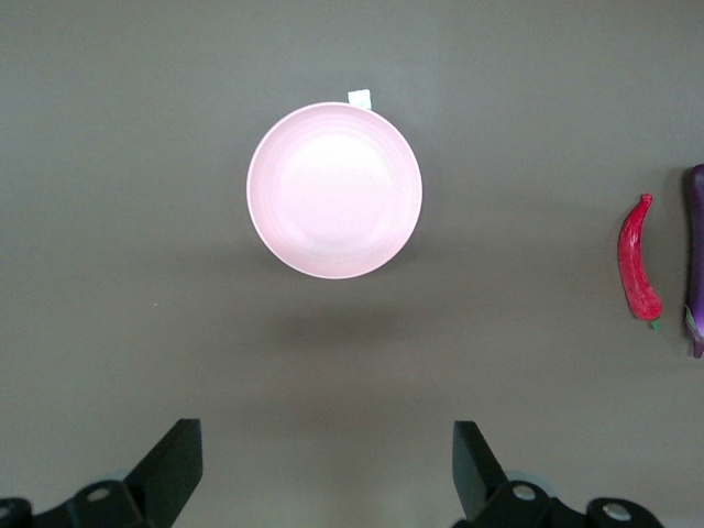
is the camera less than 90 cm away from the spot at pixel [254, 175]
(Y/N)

Y

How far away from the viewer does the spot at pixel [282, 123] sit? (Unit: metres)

0.467 m

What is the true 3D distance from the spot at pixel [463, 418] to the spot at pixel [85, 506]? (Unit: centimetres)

54.9 cm

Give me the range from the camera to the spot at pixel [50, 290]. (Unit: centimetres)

52.7 cm

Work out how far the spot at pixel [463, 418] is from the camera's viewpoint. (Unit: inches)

22.9 in

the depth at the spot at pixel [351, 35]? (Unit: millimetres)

467 mm

